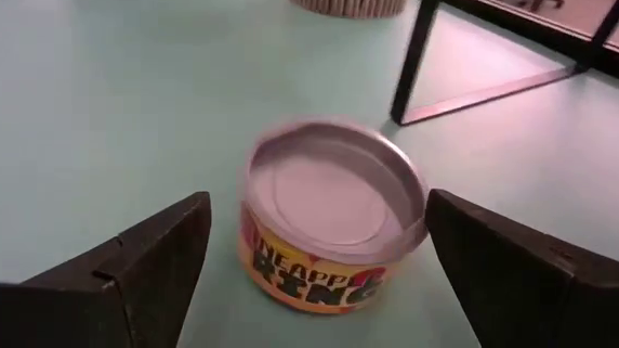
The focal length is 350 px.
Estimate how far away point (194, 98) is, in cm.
22.5
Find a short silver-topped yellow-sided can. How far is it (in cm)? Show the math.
Position in the image: (331, 213)
Edges: (318, 312), (349, 126)
Size in pixels = √((349 - 318)² + (312 - 126)²) = 189 px
Physical size ≈ 6.5 cm
Distance = focal length · physical size / size in pixels = 350 · 6.5 / 189 = 12.0 cm
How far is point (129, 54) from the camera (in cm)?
26.6
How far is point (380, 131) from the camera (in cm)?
21.0
